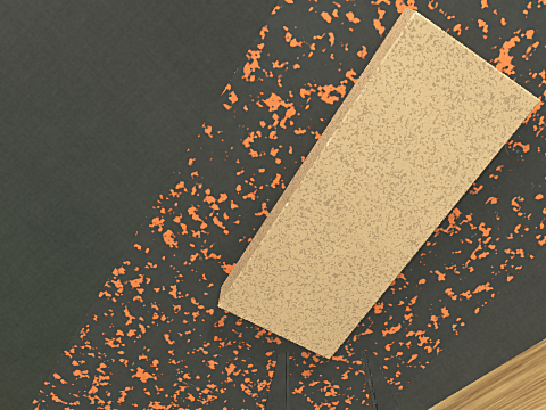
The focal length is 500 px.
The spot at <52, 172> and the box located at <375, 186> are 18 centimeters apart.
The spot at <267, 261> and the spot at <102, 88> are 13 centimeters apart.
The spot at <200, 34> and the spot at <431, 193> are 15 centimeters apart.
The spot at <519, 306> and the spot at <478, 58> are 18 centimeters apart.
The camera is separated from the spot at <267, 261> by 29 centimeters.
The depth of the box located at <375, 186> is 27 centimeters.
